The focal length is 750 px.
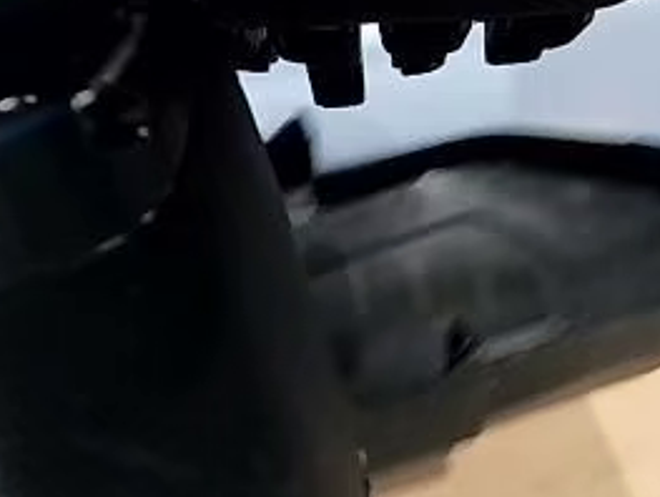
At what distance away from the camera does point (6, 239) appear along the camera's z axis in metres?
0.06

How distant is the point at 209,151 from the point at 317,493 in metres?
0.04

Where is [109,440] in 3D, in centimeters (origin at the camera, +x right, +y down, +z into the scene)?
(-2.0, 1.7, 6.8)

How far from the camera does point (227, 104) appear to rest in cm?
6.4

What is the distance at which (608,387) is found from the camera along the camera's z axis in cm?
29.7

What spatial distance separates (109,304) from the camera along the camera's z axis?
0.06m

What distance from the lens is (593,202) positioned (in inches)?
13.40

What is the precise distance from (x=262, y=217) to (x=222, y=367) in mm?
14

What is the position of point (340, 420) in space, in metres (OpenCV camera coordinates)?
(0.001, 0.020, 0.089)

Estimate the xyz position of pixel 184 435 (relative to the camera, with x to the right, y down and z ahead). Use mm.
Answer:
(-13, 17, 70)

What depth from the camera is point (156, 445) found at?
6.9 cm

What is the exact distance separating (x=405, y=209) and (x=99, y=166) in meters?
0.29

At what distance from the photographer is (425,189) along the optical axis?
1.153ft

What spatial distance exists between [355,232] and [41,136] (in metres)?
0.28

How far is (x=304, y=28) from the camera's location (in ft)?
0.21

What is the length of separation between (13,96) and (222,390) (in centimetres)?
3.1

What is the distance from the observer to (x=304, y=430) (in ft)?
0.26

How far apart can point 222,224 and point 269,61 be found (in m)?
0.02
